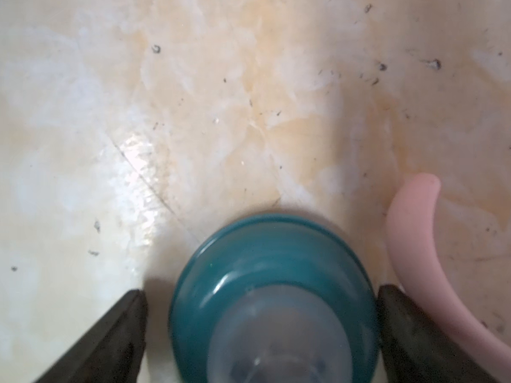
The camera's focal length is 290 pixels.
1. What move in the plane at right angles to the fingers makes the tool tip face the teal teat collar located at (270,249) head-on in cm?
0.3 centimeters right and 2.8 centimeters up, then it's aligned.
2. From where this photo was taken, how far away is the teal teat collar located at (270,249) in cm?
8.2 centimeters.
